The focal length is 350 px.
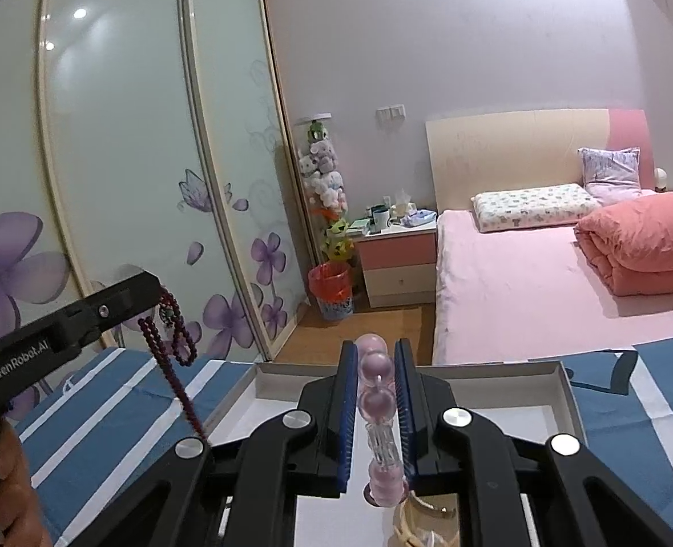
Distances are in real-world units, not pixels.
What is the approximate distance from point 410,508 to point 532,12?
2438mm

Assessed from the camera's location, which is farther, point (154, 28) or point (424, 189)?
point (424, 189)

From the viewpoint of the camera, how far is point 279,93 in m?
2.115

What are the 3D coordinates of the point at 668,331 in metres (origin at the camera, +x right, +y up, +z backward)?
(0.881, -0.170, -0.621)

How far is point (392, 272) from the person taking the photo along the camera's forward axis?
200.7 cm

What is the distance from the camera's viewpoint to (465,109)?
6.063 ft

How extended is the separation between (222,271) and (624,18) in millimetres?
2888

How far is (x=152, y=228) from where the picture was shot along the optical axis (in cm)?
119.6

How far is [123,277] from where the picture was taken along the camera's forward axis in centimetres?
104.8

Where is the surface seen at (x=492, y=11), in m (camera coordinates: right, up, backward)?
(0.899, 1.603, -1.545)

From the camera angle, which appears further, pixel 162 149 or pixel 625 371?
pixel 162 149

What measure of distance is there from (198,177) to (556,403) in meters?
1.538

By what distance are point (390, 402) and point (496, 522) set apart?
79 millimetres

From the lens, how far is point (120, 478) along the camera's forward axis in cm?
28.0

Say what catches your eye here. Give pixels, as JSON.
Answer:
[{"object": "dark beads", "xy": [192, 352]}, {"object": "cream bracelet", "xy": [428, 537]}]

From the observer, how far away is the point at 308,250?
2417 millimetres

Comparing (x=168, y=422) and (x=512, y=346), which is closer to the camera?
(x=168, y=422)

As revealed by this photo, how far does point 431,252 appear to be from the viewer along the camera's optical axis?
1.880 meters
